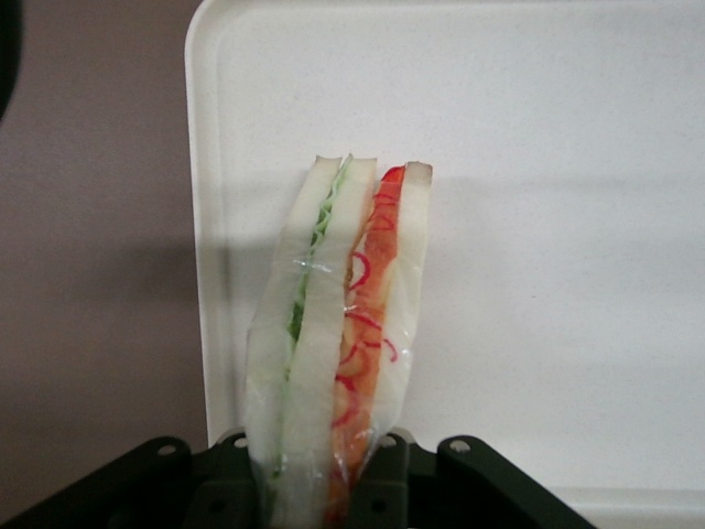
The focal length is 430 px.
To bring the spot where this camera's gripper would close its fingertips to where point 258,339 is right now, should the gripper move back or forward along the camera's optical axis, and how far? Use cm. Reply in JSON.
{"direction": "back", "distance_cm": 4.2}

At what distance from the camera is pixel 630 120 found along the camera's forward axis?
0.647ft

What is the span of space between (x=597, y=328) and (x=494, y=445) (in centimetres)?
8.0

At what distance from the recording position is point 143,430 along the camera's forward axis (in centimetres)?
23.3

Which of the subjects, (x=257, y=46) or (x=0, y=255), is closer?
(x=257, y=46)

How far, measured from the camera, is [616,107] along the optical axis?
197 mm

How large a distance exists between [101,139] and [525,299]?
0.738 feet

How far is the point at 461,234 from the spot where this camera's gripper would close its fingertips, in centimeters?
10.5

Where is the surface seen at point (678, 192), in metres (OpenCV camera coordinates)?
(0.153, -0.037, 0.202)

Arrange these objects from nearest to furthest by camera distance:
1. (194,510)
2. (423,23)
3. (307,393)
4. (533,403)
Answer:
(194,510), (307,393), (423,23), (533,403)

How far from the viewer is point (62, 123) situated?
0.688 feet

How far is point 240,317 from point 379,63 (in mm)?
141

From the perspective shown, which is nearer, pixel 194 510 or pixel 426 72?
pixel 194 510

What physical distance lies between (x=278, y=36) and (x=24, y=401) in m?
0.235

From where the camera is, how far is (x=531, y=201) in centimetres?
20.5

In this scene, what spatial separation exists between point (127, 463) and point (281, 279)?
0.208 feet

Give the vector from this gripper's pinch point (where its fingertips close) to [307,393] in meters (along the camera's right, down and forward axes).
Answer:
(0.000, -0.021, -0.056)

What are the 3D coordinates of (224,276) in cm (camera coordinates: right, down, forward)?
(-6.6, 0.3, 21.5)

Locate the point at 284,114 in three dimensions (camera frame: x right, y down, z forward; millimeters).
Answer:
(-34, -74, 203)

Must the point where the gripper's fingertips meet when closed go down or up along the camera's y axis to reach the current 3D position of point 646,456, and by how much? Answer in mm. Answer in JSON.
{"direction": "down", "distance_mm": 45}

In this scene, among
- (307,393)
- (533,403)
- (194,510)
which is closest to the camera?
(194,510)

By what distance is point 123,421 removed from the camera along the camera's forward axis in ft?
0.762

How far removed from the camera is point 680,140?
0.198m

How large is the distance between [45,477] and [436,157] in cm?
27.5

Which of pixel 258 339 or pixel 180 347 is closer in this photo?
pixel 258 339

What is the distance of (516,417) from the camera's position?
222mm

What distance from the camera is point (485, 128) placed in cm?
20.1
